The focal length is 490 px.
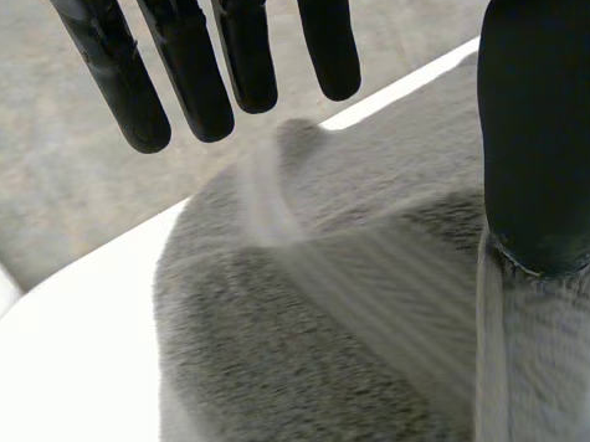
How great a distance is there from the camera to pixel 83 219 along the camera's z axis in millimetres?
604

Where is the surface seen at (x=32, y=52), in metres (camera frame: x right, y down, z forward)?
(-0.293, -0.189, 0.547)

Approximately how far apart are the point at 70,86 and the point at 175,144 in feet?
0.437

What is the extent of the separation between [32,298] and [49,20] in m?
0.309

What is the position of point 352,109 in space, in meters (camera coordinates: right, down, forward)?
(0.072, -0.139, 0.600)

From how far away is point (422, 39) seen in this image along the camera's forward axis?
0.604m

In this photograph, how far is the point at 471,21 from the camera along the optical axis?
1.994 feet

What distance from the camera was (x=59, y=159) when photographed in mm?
581

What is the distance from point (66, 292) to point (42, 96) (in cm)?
22.6

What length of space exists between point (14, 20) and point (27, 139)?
0.131 metres

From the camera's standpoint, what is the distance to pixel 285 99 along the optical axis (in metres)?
0.599

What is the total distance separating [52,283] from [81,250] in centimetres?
6.0

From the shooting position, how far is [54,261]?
0.611m

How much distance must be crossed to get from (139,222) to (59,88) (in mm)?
180

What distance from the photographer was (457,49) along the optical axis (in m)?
0.611

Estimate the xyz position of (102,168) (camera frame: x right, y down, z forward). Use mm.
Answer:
(-230, -64, 591)

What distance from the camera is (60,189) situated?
1.938 ft

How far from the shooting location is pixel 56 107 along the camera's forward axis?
0.566m
